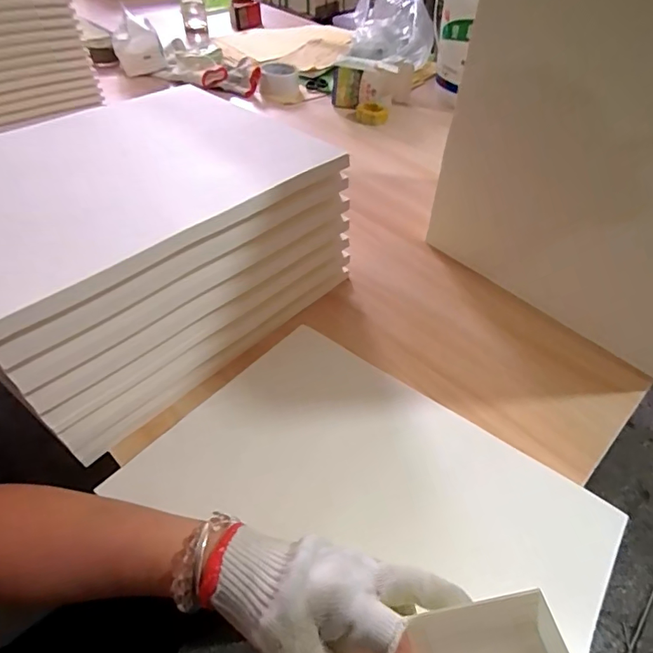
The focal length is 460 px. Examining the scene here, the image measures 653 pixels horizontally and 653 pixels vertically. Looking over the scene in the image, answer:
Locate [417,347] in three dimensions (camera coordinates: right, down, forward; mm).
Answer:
(107, 26, 535)

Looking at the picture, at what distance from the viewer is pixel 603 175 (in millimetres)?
484

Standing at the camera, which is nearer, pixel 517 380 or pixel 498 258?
pixel 517 380

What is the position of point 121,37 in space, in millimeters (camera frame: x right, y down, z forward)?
(-439, -621, 1086)

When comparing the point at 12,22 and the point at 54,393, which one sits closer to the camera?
the point at 54,393

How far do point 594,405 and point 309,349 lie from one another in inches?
12.38

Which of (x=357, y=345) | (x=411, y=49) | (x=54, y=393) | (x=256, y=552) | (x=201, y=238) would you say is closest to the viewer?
(x=256, y=552)

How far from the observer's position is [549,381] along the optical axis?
499 mm

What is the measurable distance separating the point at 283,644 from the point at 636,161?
524 millimetres

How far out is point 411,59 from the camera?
3.597 feet

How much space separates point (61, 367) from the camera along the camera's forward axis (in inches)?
14.48

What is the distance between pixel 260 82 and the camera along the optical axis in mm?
1070

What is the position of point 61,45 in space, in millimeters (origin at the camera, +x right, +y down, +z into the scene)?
(-442, -469, 849)

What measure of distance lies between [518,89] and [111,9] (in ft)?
4.568

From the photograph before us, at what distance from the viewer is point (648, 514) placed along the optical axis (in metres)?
1.169

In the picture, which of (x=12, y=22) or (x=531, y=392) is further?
(x=12, y=22)

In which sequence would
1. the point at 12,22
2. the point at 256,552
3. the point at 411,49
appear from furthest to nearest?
the point at 411,49 → the point at 12,22 → the point at 256,552

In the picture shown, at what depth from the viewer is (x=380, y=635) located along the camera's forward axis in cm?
24.9

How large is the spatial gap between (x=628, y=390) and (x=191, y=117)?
577 mm

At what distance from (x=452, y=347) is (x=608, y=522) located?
23.8 centimetres

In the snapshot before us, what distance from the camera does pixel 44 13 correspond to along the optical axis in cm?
81.5

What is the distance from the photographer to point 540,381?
1.638 feet
